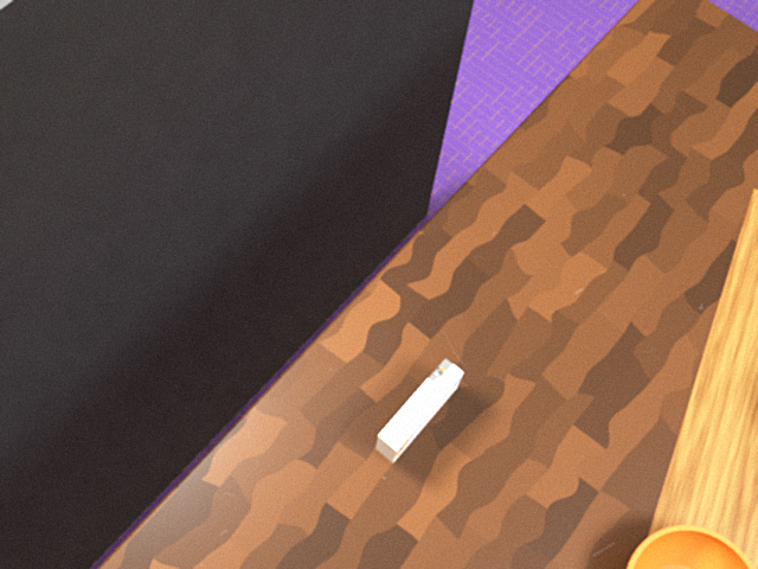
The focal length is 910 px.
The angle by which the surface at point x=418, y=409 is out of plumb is 90°.
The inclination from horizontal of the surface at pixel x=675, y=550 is 44°.
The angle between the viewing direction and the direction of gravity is 24°.
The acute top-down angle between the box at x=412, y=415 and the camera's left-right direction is 50°.
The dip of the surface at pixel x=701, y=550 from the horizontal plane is 49°.
